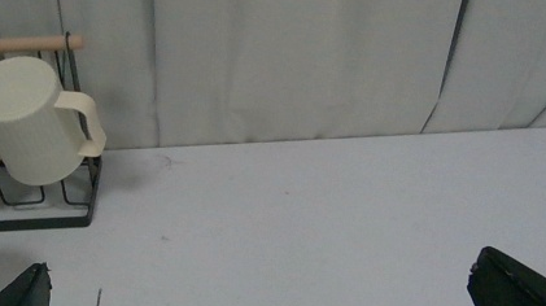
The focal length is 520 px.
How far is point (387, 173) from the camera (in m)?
0.592
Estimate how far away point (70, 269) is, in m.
0.471
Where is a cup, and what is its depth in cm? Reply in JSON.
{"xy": [22, 108], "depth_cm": 42.1}
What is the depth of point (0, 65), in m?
0.444
